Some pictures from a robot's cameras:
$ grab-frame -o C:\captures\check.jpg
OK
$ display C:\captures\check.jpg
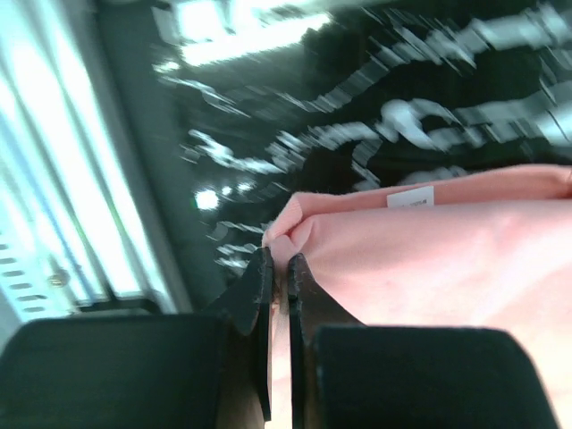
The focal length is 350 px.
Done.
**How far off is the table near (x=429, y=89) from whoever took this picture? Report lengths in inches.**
I'd estimate 6.7 inches.

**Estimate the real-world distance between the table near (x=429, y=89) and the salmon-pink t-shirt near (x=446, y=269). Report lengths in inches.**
Estimated: 3.5 inches.

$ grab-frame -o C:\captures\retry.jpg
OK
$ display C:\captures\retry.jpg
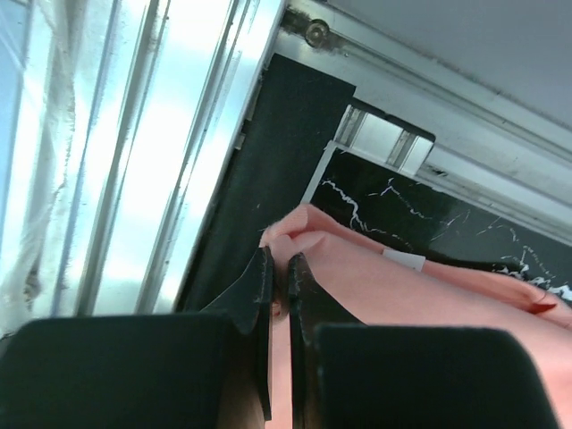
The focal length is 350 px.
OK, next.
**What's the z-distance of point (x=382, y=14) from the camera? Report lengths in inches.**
It's about 7.0 inches away.

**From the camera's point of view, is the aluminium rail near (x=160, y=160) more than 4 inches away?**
yes

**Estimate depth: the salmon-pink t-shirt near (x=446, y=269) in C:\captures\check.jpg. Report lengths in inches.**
About 6.6 inches from the camera.

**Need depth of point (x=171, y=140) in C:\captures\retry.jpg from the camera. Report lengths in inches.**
I'd say 6.2 inches.

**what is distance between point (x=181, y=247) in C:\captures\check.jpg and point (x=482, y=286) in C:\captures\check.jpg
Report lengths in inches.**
Best guess: 6.9 inches.

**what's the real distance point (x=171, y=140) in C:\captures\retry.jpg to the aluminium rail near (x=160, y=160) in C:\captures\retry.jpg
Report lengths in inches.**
0.4 inches or so.

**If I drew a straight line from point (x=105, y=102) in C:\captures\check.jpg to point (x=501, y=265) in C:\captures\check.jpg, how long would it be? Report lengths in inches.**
Best guess: 8.8 inches.

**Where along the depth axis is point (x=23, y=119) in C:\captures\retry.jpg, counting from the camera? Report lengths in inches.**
5.8 inches from the camera.

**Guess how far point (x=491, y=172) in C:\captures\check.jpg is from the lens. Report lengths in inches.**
I'd estimate 6.6 inches.

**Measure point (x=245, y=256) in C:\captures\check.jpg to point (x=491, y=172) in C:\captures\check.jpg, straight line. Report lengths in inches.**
Best guess: 5.7 inches.

